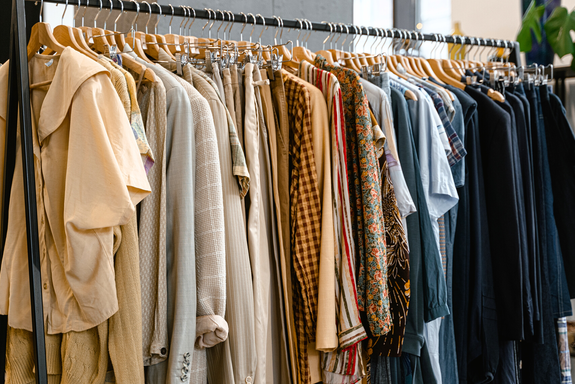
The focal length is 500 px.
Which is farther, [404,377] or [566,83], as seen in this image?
[566,83]

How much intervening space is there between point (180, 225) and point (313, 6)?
1.45 meters

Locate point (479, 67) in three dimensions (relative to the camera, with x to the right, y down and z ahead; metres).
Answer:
(0.76, -0.49, 1.98)

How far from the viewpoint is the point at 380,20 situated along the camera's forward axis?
411 cm

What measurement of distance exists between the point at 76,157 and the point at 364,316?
32.0 inches

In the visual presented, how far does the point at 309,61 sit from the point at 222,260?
823mm

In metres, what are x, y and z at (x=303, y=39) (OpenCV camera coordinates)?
(0.07, -0.65, 2.12)

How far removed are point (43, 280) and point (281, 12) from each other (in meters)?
1.49

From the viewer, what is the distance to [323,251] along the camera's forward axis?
4.23 ft

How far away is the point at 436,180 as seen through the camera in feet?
4.79

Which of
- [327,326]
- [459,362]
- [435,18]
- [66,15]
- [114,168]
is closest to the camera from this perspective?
[114,168]

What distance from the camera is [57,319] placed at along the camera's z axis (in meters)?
1.02

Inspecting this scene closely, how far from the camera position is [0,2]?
6.66 feet

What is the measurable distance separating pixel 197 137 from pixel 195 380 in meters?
0.53

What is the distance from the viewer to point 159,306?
1048 mm

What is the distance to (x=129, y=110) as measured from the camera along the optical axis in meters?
1.06

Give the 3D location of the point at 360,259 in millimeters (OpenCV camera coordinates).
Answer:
(195, 180, 1331)

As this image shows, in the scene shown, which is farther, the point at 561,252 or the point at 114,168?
the point at 561,252

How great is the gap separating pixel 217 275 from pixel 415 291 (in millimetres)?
609

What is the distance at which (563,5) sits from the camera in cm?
247

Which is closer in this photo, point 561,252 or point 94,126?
point 94,126

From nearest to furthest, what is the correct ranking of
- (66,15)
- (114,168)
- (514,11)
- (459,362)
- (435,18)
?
(114,168)
(459,362)
(66,15)
(514,11)
(435,18)

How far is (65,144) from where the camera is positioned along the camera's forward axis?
3.47 ft
